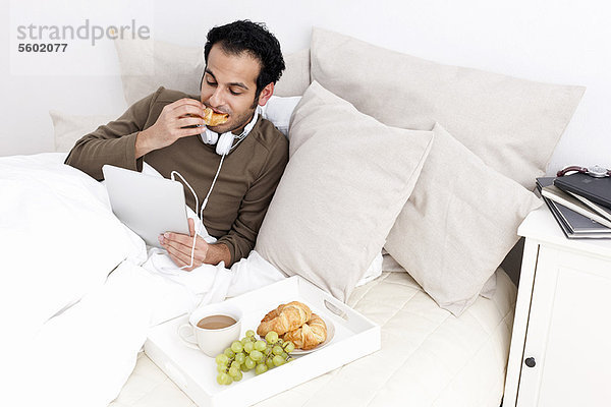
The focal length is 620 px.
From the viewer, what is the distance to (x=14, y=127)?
9.65 feet

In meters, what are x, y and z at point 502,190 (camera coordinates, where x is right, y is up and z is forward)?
(0.48, 0.03, 1.51)

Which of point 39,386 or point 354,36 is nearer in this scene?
point 39,386

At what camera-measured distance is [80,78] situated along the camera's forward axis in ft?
9.23

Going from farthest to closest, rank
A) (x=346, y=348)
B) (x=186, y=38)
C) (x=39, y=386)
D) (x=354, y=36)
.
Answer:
(x=186, y=38), (x=354, y=36), (x=346, y=348), (x=39, y=386)

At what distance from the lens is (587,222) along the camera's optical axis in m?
1.39

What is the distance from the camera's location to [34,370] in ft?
3.59

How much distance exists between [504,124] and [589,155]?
0.93 feet

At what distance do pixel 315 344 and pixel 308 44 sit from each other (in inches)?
49.4

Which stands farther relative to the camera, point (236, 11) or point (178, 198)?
point (236, 11)

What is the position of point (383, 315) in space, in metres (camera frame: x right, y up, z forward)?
(0.19, -0.27, 1.51)

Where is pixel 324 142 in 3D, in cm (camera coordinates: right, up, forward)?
(5, 16, 162)

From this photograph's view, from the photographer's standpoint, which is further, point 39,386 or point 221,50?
point 221,50

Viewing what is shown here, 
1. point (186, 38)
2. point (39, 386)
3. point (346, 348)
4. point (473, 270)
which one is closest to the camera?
point (39, 386)

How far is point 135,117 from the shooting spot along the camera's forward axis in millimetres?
1946

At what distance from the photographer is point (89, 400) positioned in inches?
44.8

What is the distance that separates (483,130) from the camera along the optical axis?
1657mm

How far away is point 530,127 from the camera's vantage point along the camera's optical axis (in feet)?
5.39

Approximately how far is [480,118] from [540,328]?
571 mm

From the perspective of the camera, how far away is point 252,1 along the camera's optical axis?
2.33 metres

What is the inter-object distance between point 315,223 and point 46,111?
1.90m

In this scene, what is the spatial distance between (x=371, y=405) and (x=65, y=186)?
35.4 inches

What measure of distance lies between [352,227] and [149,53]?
1197 mm
